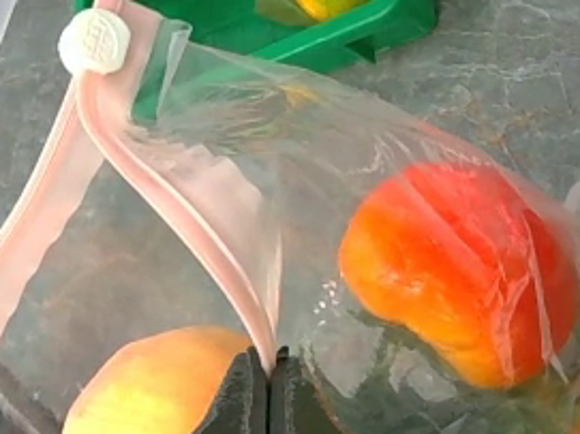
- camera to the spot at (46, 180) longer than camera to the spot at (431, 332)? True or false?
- False
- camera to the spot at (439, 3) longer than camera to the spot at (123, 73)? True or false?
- True
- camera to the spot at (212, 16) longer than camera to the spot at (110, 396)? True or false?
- True
